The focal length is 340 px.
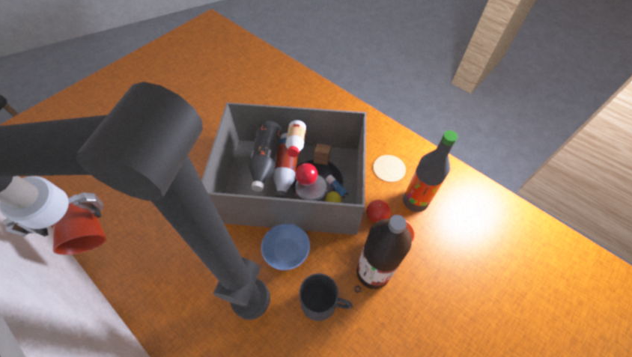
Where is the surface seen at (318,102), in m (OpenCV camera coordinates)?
(0.009, -0.272, 1.201)

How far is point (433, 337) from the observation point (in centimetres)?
79.8

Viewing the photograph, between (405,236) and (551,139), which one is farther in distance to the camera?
(551,139)

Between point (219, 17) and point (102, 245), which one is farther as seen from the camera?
point (219, 17)

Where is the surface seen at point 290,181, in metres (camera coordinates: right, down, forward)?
(-0.071, 0.008, 0.926)

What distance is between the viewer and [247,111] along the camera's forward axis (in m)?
0.982

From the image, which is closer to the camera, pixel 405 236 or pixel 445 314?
pixel 405 236

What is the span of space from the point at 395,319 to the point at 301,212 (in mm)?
345

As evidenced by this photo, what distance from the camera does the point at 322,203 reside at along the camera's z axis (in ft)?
2.609

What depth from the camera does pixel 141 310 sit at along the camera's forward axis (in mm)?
828

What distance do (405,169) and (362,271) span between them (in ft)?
1.259

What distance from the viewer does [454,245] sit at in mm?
919

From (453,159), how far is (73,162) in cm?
100.9

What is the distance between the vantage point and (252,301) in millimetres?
765

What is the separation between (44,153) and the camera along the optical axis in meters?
0.307

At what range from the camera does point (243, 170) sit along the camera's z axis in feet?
3.424

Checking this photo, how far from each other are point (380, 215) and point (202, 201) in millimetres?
612
